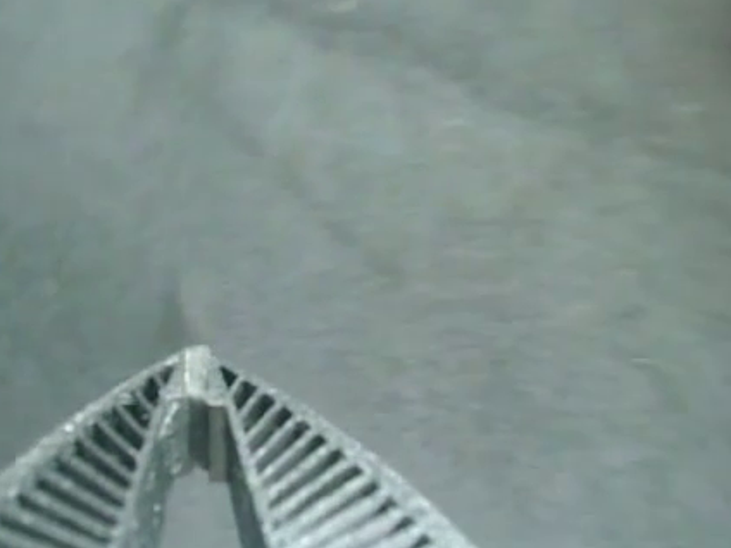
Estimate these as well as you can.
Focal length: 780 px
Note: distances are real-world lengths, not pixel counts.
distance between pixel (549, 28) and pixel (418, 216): 0.064 m
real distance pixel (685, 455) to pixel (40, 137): 0.165 m
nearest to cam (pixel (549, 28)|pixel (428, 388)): pixel (428, 388)
